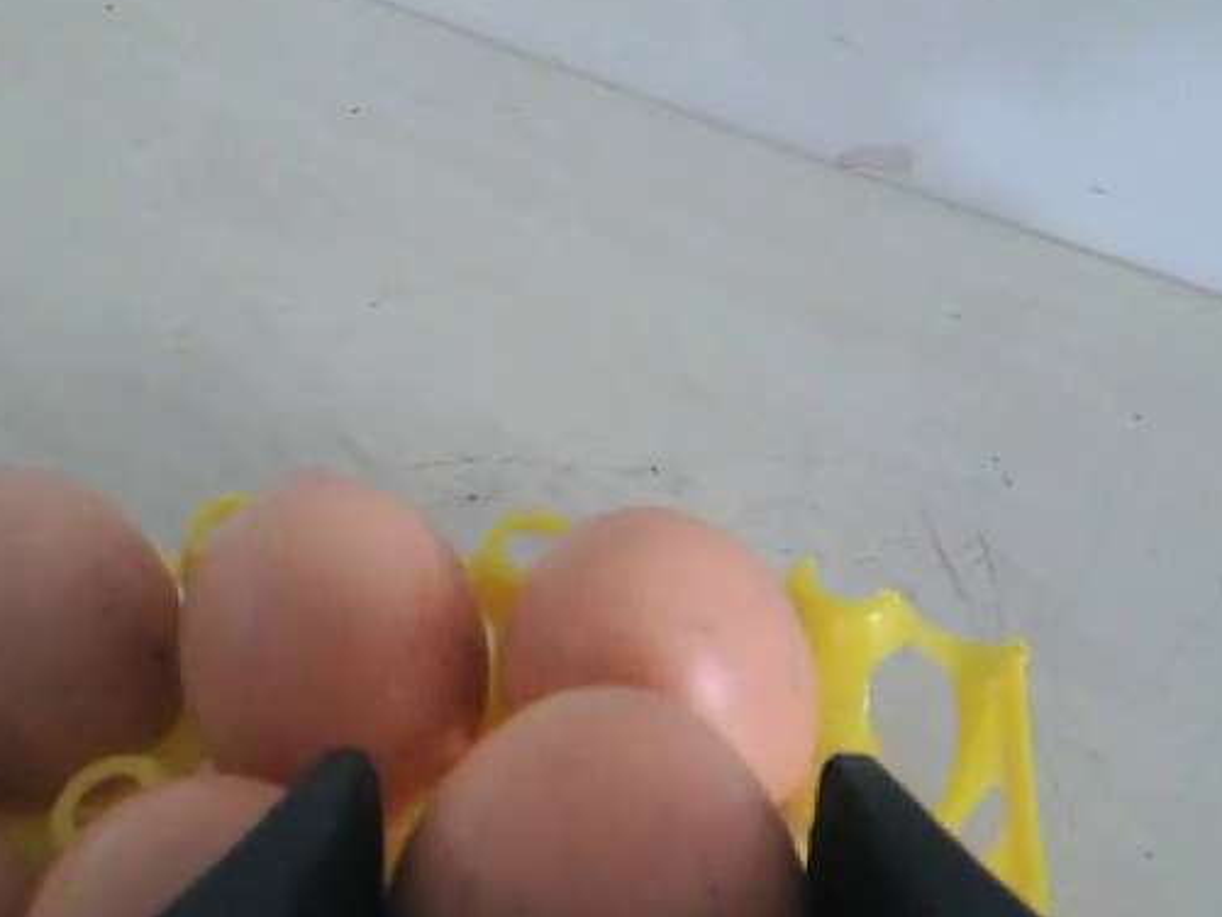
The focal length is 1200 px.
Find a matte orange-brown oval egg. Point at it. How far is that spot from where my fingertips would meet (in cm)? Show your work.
Where the fingertips would meet: at (600, 838), depth ≈ 12.0 cm
Matte orange-brown oval egg: at (330, 623), depth ≈ 15.4 cm
Forward = object depth − fingertip depth = 15.4 − 12.0 = 3.4 cm
Right of the fingertips ≈ -3.5 cm
Down from the fingertips ≈ -1.9 cm
Distance = √(forward² + right² + down²) = √(3.4² + (-3.5)² + (-1.9)²) = 5.2 cm
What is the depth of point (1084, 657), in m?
0.223
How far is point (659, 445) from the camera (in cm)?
26.5
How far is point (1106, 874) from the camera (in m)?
0.196
